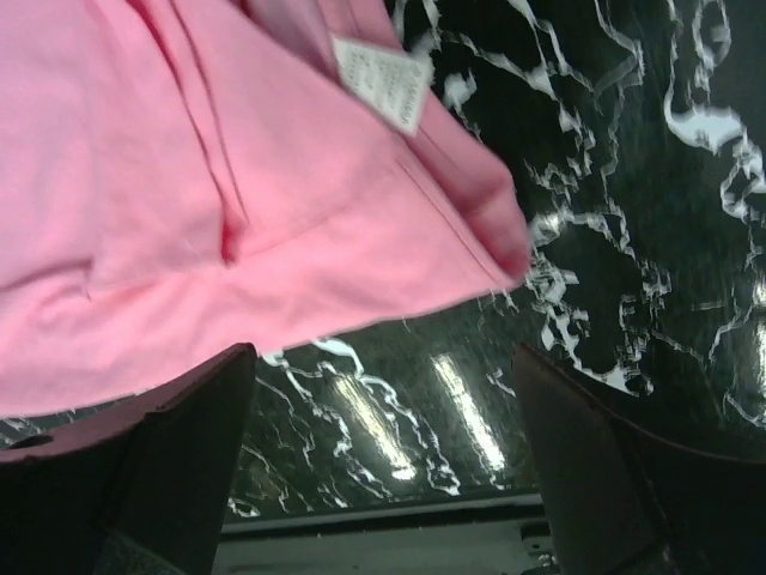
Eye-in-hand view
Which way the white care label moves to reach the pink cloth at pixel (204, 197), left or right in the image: left.
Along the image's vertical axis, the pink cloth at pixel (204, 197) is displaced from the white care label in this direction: down.
